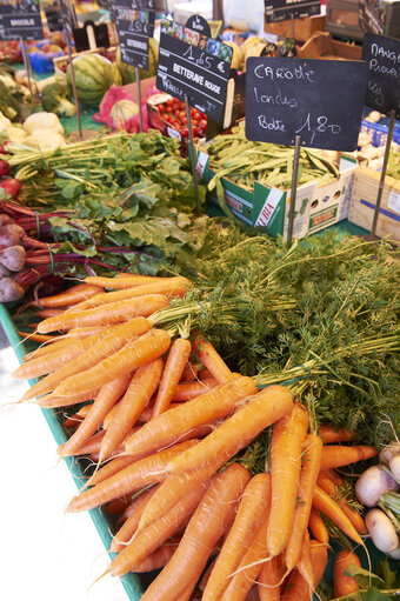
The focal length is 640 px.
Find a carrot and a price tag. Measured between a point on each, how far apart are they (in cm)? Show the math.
Carrot: at (285, 475), depth ≈ 76.0 cm
Price tag: at (305, 101), depth ≈ 95.8 cm
Gap in the image plane ≈ 50.7 cm
Depth gap = 95.8 − 76.0 = 19.8 cm
Straight-line distance = √(gap in the image plane² + depth gap²) = √(50.7² + 19.8²) = 54.4 cm
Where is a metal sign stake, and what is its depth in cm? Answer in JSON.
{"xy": [382, 173], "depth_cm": 111.7}
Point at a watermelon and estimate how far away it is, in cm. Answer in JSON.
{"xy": [93, 78], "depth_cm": 197.1}
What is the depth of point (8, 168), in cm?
127.9
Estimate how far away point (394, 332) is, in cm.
86.0
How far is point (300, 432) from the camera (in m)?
0.796
